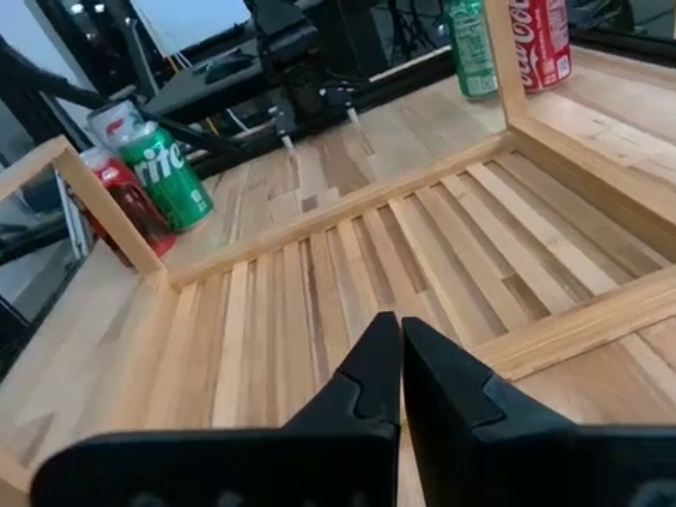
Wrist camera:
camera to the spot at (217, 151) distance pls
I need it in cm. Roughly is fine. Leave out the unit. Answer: 71
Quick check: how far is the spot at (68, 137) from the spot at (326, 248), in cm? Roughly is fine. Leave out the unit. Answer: 50
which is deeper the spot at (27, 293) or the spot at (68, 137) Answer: spot at (27, 293)
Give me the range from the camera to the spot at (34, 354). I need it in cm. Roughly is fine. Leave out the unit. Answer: 47
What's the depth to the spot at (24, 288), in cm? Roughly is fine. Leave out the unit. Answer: 329
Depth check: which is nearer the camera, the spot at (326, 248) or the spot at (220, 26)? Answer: spot at (326, 248)
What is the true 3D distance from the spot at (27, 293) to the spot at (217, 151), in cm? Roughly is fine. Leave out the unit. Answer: 317
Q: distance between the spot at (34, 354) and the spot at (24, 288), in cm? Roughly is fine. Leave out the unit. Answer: 339
